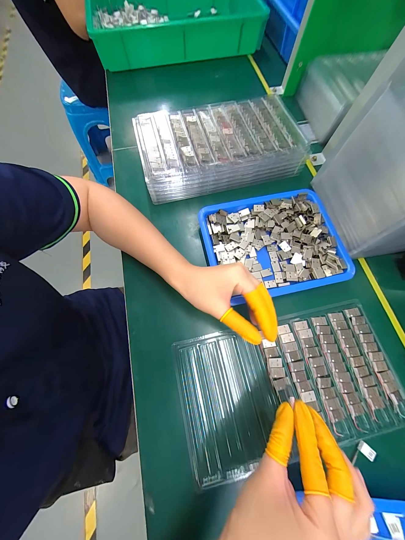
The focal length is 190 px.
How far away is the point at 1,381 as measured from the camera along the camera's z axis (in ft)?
0.566

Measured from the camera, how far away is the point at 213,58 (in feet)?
1.682

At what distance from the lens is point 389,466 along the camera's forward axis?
0.743 feet

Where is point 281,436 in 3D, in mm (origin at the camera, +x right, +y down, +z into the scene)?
(73, 154, 175)

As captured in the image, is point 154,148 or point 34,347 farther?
point 154,148

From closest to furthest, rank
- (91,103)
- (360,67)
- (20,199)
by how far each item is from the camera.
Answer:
(20,199)
(360,67)
(91,103)

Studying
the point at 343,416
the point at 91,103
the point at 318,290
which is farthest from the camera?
the point at 91,103

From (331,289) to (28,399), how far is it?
1.357ft

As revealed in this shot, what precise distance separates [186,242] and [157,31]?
52.8cm

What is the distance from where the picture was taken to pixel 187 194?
352 mm

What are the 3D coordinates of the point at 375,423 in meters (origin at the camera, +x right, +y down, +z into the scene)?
(0.217, 0.193, 0.237)

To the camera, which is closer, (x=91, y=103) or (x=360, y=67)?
(x=360, y=67)

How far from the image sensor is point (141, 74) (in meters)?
0.503

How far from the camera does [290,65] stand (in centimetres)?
41.7

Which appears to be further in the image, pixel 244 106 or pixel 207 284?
pixel 244 106

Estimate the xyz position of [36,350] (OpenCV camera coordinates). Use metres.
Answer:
(-0.193, 0.094, 0.220)

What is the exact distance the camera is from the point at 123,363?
1.315 ft

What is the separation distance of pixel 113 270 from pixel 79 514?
4.105 ft

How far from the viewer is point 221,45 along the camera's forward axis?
18.99 inches

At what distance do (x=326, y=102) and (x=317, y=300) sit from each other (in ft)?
1.644

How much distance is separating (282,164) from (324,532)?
1.415ft

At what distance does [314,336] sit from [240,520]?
0.206 meters

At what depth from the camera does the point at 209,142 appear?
336 mm
